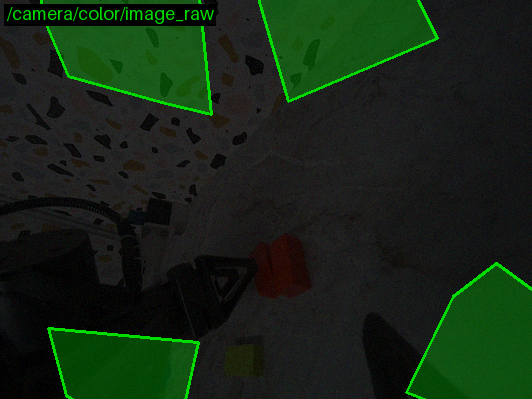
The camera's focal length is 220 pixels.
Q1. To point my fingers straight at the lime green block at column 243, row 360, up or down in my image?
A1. down

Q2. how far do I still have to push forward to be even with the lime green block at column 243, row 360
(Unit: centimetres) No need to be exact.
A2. 10 centimeters

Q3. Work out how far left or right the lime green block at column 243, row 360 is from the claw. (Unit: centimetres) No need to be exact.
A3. left by 3 centimeters

